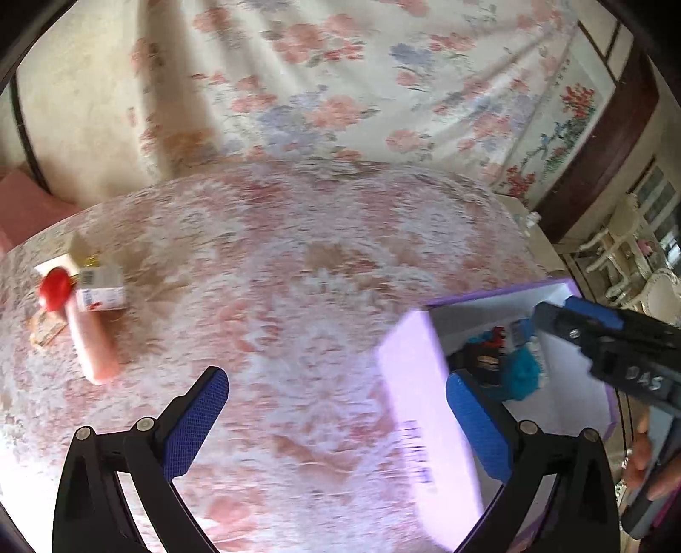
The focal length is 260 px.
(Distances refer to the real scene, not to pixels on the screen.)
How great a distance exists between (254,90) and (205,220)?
35.9cm

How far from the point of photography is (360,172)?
0.47m

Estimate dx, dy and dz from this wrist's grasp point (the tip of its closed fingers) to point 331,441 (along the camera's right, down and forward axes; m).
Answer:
(-0.005, 0.114, 0.107)

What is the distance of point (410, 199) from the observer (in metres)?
0.45

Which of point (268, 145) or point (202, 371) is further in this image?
point (268, 145)

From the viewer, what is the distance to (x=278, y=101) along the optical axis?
483 millimetres

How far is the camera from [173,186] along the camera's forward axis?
379 millimetres

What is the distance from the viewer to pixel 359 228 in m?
0.39

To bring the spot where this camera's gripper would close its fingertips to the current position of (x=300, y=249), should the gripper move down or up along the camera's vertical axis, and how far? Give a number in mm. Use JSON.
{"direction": "up", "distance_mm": 96}

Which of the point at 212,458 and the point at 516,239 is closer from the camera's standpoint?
the point at 212,458

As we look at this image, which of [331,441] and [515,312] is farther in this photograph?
[515,312]

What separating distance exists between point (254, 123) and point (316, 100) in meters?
0.16

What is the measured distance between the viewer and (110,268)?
0.24m

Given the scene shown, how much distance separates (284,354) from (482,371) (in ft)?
0.66

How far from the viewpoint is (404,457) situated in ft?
0.78

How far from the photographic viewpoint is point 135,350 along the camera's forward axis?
244 mm

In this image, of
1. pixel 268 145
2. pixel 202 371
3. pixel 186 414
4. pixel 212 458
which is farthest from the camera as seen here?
pixel 268 145

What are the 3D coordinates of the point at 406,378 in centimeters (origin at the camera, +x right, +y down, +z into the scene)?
(6.4, 7.6, 22.5)

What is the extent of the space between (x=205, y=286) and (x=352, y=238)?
0.21 m

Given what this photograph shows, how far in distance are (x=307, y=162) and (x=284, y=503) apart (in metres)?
0.54

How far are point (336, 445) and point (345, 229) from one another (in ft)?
0.95

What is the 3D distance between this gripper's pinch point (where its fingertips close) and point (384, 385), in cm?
16.8

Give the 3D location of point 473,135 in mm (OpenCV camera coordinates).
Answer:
(454, -532, 667)

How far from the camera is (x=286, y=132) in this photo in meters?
0.57

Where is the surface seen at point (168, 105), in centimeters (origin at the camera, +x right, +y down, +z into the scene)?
(-38.2, -43.2, 38.7)

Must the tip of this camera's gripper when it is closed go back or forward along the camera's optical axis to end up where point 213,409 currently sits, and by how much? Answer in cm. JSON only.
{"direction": "back", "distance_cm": 4.0}

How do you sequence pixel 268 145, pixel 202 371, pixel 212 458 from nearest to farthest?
1. pixel 212 458
2. pixel 202 371
3. pixel 268 145
